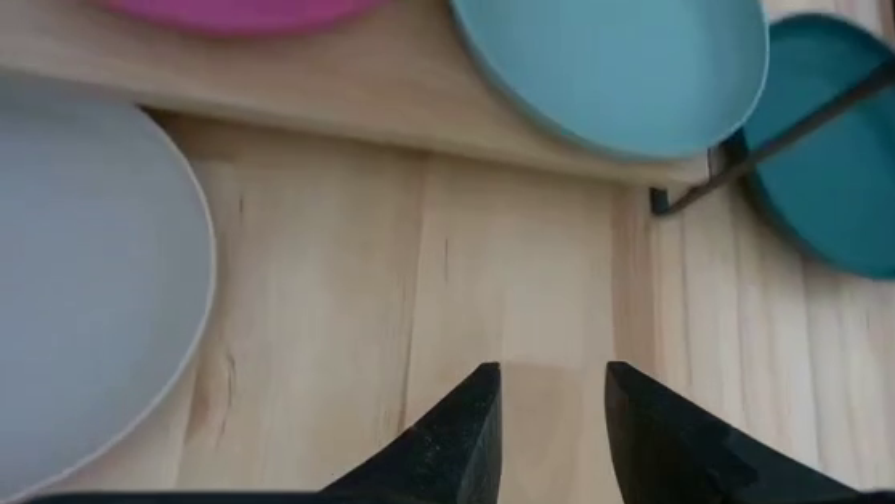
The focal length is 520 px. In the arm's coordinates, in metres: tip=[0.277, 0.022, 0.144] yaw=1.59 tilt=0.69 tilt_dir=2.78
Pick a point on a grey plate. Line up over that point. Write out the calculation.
Grey plate: at (105, 215)
Going straight down, the gripper lands at: (436, 413)
Error right in the image ~ -0.149 m
Error up in the image ~ 0.080 m
Image right, in the arm's axes = (cos(yaw), sin(yaw)) = (cos(1.59), sin(1.59)) = (-0.019, 1.000)
Image up, in the arm's axes = (-sin(yaw), cos(yaw)) = (-1.000, -0.019)
Move = error right * image right + error up * image up = -0.149 * (-0.019, 1.000) + 0.080 * (-1.000, -0.019) = (-0.077, -0.151) m
Target = tip + move = (0.277, 0.022) + (-0.077, -0.151) = (0.200, -0.129) m
Distance to move = sqrt((-0.077)**2 + (-0.151)**2) = 0.169 m
Lined up to begin with (within 0.02 m)? 0.169 >= 0.02, so no
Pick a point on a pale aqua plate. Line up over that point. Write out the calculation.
Pale aqua plate: at (635, 74)
Going straight down, the gripper lands at: (436, 413)
Error right in the image ~ 0.092 m
Error up in the image ~ 0.177 m
Image right, in the arm's axes = (cos(yaw), sin(yaw)) = (cos(1.59), sin(1.59)) = (-0.019, 1.000)
Image up, in the arm's axes = (-sin(yaw), cos(yaw)) = (-1.000, -0.019)
Move = error right * image right + error up * image up = 0.092 * (-0.019, 1.000) + 0.177 * (-1.000, -0.019) = (-0.179, 0.089) m
Target = tip + move = (0.277, 0.022) + (-0.179, 0.089) = (0.098, 0.111) m
Distance to move = sqrt((-0.179)**2 + 0.089**2) = 0.200 m
Lined up to begin with (within 0.02 m)? 0.200 >= 0.02, so no
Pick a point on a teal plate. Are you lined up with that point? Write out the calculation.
Teal plate: at (860, 190)
Going straight down, the gripper lands at: (436, 413)
Error right in the image ~ 0.305 m
Error up in the image ~ 0.165 m
Image right, in the arm's axes = (cos(yaw), sin(yaw)) = (cos(1.59), sin(1.59)) = (-0.019, 1.000)
Image up, in the arm's axes = (-sin(yaw), cos(yaw)) = (-1.000, -0.019)
Move = error right * image right + error up * image up = 0.305 * (-0.019, 1.000) + 0.165 * (-1.000, -0.019) = (-0.171, 0.302) m
Target = tip + move = (0.277, 0.022) + (-0.171, 0.302) = (0.106, 0.324) m
Distance to move = sqrt((-0.171)**2 + 0.302**2) = 0.347 m
Lined up (within 0.02 m)? 0.347 >= 0.02, so no
